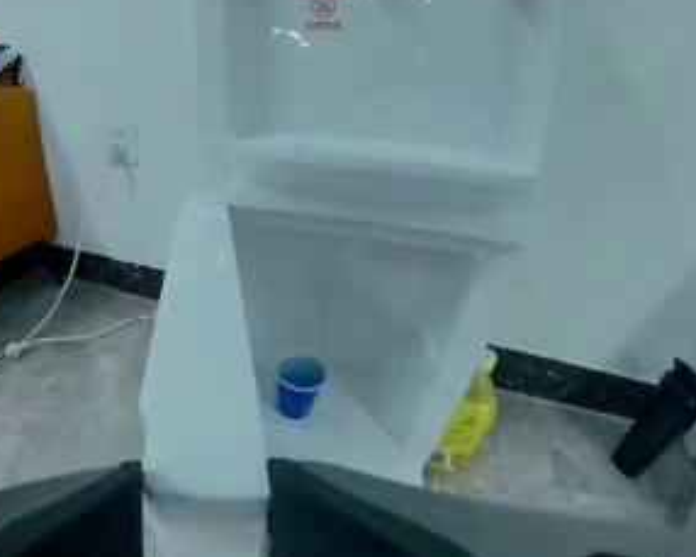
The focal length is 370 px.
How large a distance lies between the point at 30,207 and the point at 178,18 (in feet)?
1.873

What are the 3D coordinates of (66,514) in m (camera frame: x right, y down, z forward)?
(-0.052, 0.050, 0.051)

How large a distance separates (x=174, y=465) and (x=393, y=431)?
1.511 feet

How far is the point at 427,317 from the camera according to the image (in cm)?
43.1

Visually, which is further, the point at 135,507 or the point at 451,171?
the point at 451,171

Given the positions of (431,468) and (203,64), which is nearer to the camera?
(203,64)

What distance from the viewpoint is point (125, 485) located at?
75mm

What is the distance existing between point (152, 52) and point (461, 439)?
819 millimetres

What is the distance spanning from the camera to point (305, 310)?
18.84 inches

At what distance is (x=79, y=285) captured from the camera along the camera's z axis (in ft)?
2.565

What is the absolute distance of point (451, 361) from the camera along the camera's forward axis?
0.421 meters

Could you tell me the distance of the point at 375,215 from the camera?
0.993 ft

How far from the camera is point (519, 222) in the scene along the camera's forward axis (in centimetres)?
30.7

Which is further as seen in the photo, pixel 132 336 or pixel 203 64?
pixel 132 336

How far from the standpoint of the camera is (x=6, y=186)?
55.6 cm

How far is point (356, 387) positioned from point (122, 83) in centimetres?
70.3

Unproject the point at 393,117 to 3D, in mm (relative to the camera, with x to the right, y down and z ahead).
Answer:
(41, -129, 299)

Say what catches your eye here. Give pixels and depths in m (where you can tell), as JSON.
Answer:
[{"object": "blue cup", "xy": [295, 385], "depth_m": 0.492}, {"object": "water dispenser", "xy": [380, 25]}]
